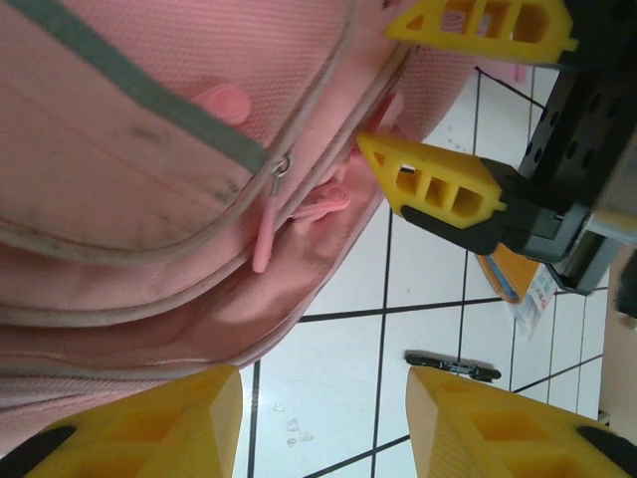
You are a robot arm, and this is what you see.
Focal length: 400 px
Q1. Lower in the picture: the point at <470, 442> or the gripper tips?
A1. the point at <470, 442>

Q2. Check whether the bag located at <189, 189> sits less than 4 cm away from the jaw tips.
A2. no

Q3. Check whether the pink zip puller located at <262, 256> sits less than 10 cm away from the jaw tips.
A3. yes

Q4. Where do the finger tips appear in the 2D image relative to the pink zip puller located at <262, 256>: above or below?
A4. below

